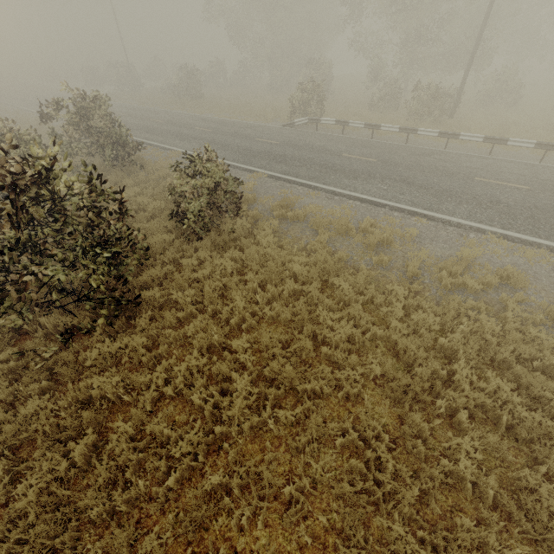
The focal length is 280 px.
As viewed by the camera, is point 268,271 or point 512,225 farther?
point 512,225

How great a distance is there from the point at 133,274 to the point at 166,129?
1663 centimetres

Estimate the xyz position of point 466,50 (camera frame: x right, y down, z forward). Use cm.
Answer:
(1474, -1765, 2159)

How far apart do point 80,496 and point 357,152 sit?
1538 cm

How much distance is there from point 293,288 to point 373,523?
4.52 metres

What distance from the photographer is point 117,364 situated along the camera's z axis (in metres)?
5.74

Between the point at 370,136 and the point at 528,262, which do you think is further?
the point at 370,136

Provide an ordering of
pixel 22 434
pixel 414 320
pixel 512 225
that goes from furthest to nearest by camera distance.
pixel 512 225
pixel 414 320
pixel 22 434

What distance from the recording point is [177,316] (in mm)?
6574

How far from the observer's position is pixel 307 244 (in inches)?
338

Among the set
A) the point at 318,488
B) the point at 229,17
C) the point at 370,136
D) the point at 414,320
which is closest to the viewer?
the point at 318,488

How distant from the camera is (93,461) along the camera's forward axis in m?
4.20

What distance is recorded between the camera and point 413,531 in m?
3.64

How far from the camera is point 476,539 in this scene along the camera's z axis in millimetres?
3336

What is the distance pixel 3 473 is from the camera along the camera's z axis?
412 centimetres

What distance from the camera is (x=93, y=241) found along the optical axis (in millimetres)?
5062

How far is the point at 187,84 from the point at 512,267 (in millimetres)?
32968

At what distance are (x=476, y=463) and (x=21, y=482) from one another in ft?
22.3

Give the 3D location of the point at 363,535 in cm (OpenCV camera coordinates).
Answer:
(113, 339, 363)

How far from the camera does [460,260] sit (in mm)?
7566

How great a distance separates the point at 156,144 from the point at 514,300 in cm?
1916

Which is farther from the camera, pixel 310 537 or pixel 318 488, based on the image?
pixel 318 488
